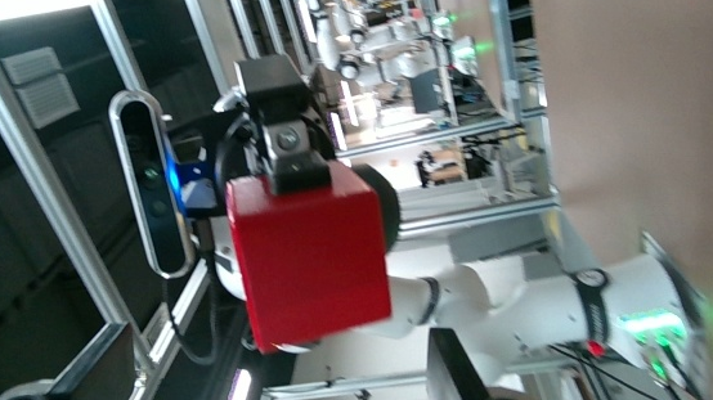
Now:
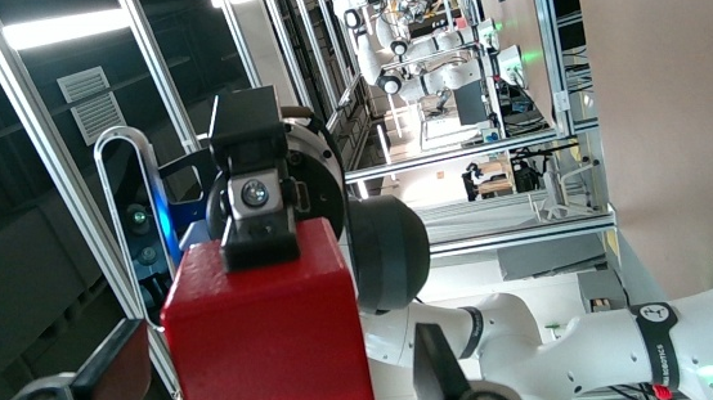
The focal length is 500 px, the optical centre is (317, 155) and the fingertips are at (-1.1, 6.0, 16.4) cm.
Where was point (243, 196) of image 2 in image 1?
[278, 140]
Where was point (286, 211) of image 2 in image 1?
[313, 153]
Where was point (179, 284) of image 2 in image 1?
[236, 205]
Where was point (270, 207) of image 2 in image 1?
[301, 149]
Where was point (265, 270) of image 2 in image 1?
[306, 193]
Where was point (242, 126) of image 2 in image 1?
[271, 84]
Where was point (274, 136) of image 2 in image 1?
[299, 94]
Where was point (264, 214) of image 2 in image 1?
[296, 154]
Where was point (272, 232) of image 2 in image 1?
[305, 166]
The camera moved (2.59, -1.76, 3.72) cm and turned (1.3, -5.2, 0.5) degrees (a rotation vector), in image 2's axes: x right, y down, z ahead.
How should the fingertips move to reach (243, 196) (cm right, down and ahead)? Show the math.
Match in image 1: (278, 140)
Lens distortion: small
With the camera's turn undone = (278, 140) rotated by (-1.3, 5.2, -0.5) degrees = (323, 152)
Shift in x = 323 - 243 = 80 px
Pixels from centre = 323 - 317 = 6 px
Depth = (focal length * move right - pixels from centre * move ahead) / shift = (500 * 2.59 - 6 * 3.72) / 80 = (1295 - 22.32) / 80 = 1272.68 / 80 = 15.9 cm
Right of the camera = (x - centre x) * depth / focal length = (243 - 317) * 15.9 / 500 = -2.4 cm
Down from the camera = (y - centre y) * depth / focal length = (196 - 155) * 15.9 / 500 = 1.3 cm
From the fingertips = (right, down, depth) - fingertips = (-2.4, 1.3, 15.9) - (-1.1, 6.0, 16.4) = (-1.3, -4.7, -0.5) cm
Between the fingers? no
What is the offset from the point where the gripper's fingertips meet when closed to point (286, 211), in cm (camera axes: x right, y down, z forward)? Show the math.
Match in image 1: (313, 153)
Lens distortion: small
With the camera's turn undone = (313, 153) rotated by (-1.3, 5.2, -0.5) degrees = (359, 164)
Shift in x = 359 - 286 = 73 px
Pixels from centre = 359 - 317 = 42 px
Depth = (focal length * move right - pixels from centre * move ahead) / shift = (500 * 2.59 - 42 * 3.72) / 73 = (1295 - 156.24) / 73 = 1138.76 / 73 = 15.6 cm
Right of the camera = (x - centre x) * depth / focal length = (286 - 317) * 15.6 / 500 = -1.0 cm
Down from the camera = (y - centre y) * depth / focal length = (211 - 155) * 15.6 / 500 = 1.7 cm
From the fingertips = (right, down, depth) - fingertips = (-1.0, 1.7, 15.6) - (-1.1, 6.0, 16.4) = (0.1, -4.3, -0.8) cm
Between the fingers? no
